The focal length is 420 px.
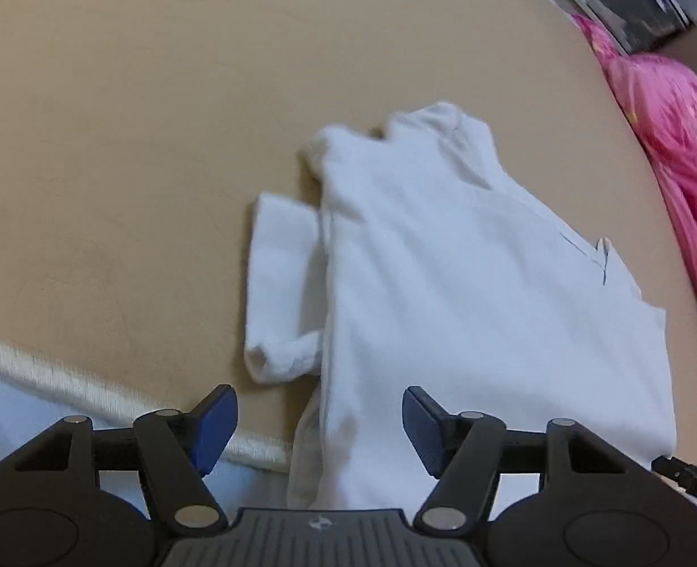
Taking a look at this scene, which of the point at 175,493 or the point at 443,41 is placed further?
the point at 443,41

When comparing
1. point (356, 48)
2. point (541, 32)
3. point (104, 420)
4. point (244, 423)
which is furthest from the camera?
point (541, 32)

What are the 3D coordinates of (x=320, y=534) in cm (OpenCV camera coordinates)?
(-0.4, 3.8, 5.7)

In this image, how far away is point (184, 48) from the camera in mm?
244

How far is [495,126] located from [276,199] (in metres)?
0.32

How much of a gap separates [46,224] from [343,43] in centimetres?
28.8

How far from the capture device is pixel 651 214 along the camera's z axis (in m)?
0.80

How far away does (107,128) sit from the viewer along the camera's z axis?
19.8 centimetres

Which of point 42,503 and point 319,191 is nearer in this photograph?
point 42,503

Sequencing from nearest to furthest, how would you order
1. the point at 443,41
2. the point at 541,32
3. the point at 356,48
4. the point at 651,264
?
the point at 356,48
the point at 443,41
the point at 651,264
the point at 541,32

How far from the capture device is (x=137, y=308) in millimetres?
180

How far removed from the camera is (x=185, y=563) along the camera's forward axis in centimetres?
4.8

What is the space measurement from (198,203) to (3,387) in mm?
138

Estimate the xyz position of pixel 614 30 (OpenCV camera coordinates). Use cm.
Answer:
(146.1, -136.7, 165.3)

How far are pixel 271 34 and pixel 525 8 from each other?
2.879 ft

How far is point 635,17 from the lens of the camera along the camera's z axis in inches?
60.78

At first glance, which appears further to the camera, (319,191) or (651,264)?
(651,264)

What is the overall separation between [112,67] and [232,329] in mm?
183

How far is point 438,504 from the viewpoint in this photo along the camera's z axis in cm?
6.5

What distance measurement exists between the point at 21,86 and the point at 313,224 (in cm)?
19.8

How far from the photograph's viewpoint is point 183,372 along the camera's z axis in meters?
0.18

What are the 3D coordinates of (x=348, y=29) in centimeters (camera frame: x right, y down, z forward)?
(0.3, -23.9, 35.0)

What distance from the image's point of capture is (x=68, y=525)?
4.8cm
